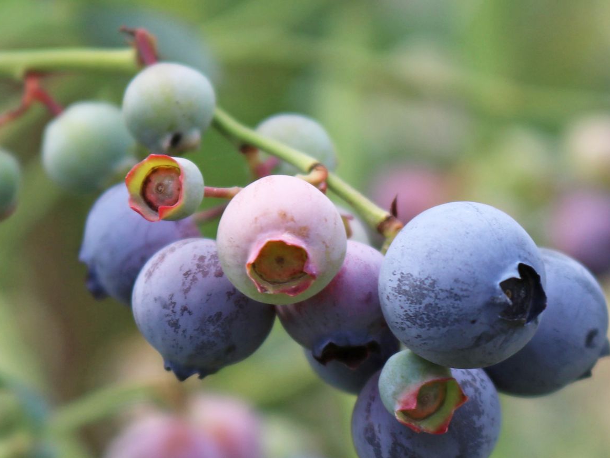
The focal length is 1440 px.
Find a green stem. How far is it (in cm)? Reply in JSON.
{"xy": [303, 164], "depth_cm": 13.9}
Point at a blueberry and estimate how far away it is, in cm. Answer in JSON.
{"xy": [463, 285], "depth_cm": 12.7}
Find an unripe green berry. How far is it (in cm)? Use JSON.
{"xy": [168, 107], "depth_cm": 14.3}
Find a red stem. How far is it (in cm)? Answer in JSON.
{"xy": [21, 109], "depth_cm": 16.3}
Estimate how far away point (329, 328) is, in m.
0.13
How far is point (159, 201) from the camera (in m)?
0.13
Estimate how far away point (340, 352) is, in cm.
13.6
